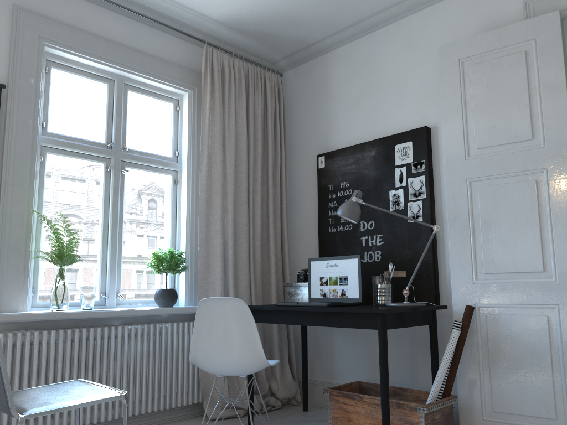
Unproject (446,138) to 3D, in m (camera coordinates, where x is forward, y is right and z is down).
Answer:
(2.95, 0.98, -0.50)

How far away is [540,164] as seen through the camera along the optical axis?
8.64 feet

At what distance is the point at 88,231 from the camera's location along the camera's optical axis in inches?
125

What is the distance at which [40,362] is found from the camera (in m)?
2.68

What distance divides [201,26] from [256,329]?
236 cm

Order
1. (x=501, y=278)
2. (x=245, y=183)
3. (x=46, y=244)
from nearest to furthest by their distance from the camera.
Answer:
(x=501, y=278) → (x=46, y=244) → (x=245, y=183)

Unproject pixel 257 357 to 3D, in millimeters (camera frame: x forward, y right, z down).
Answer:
(2575, -135, 715)

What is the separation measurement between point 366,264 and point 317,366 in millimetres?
910

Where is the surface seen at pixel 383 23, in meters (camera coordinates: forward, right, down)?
(3.55, 0.72, -1.43)

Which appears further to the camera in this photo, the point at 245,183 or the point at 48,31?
the point at 245,183

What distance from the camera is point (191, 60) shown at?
3.77m

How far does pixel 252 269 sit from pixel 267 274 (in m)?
0.19

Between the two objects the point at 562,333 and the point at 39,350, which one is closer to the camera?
the point at 562,333

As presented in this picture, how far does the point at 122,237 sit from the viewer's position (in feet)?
10.9

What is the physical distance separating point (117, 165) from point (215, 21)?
129 centimetres

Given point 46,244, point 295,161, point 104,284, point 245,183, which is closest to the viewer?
point 46,244

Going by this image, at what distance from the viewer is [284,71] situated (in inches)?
169

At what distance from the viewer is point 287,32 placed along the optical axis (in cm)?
377

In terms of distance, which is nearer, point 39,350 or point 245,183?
point 39,350

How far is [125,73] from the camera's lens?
337cm

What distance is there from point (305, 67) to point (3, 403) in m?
3.30

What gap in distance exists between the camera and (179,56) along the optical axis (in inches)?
145

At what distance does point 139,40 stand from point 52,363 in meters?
2.21
